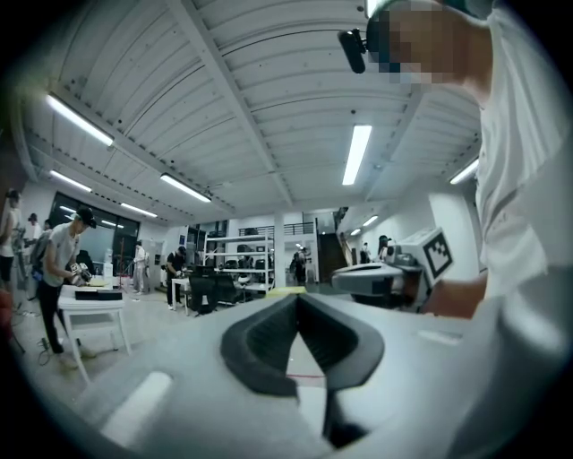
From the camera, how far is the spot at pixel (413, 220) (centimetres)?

295.6cm

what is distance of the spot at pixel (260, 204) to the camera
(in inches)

155.1in

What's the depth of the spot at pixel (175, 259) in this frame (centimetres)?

270.1cm

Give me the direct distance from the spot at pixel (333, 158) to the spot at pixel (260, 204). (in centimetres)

247.2cm

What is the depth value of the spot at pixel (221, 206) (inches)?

140.6in

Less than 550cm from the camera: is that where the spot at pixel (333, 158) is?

yes

